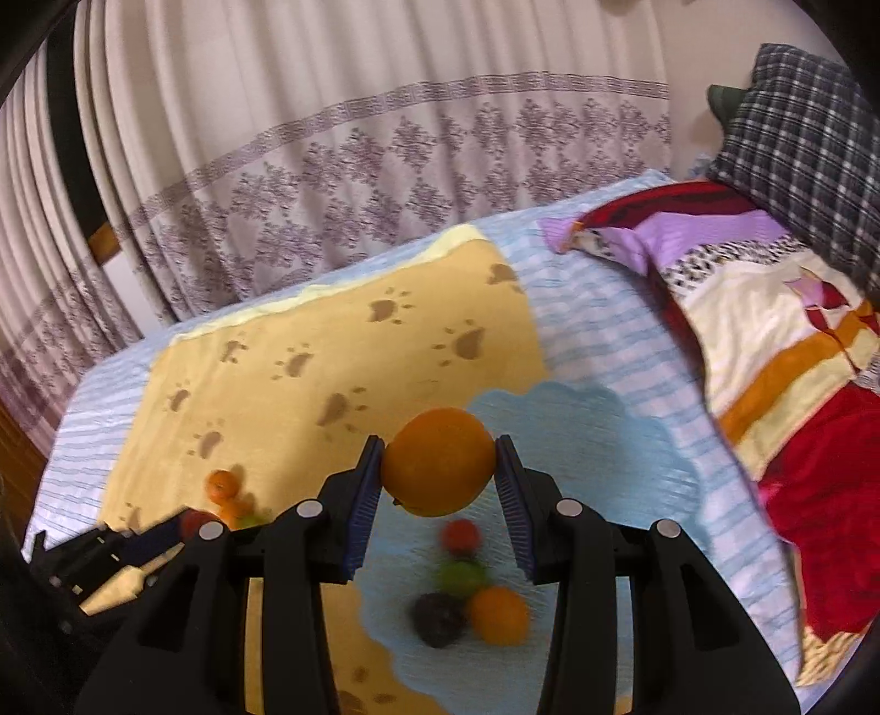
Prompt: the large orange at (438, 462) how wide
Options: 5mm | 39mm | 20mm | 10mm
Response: 39mm

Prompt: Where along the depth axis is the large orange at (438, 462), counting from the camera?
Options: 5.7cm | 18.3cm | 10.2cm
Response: 10.2cm

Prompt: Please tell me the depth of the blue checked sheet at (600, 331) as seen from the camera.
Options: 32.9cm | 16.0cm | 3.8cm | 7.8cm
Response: 32.9cm

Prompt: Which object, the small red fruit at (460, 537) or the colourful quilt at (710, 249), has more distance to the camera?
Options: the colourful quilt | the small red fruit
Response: the colourful quilt

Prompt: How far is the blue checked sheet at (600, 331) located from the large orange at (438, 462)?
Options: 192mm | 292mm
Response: 292mm

